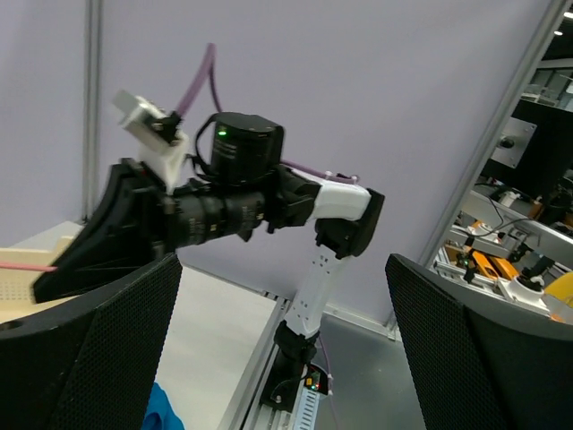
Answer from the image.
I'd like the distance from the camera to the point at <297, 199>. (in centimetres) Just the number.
38.1
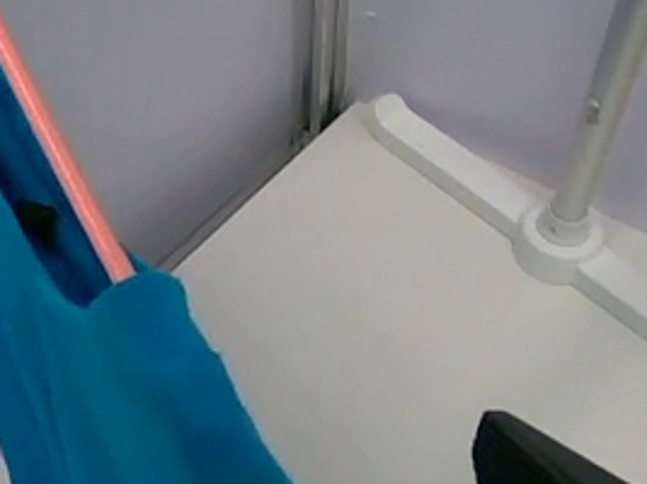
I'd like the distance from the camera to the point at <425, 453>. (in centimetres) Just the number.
57.5
